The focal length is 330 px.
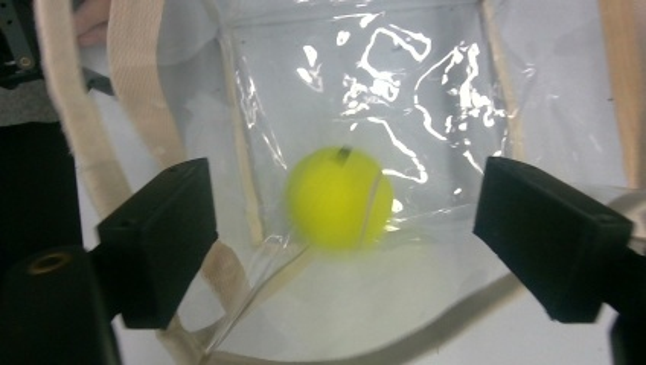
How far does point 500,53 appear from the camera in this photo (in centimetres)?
30.6

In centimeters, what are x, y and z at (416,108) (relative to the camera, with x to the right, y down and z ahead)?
(8.6, -6.7, 30.3)

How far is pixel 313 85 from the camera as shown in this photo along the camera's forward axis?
305 mm

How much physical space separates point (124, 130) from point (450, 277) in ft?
1.05

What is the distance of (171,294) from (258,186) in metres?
0.22

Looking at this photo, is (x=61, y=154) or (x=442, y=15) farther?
(x=61, y=154)

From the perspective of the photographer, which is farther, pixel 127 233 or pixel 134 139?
pixel 134 139

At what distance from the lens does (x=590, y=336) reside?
29.6 centimetres

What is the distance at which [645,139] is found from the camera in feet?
0.98

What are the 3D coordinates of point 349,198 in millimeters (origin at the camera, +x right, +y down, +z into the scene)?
(23, 14, 278)

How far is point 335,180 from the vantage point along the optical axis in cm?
28.0

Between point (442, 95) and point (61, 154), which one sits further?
point (61, 154)

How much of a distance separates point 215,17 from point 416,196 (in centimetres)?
24.5

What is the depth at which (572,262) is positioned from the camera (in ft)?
0.23

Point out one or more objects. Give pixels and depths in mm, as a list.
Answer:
- tennis ball (340, 198): 277 mm

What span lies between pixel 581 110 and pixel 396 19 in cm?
19.0

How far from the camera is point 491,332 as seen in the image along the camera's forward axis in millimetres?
294

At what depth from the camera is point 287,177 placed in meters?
0.30
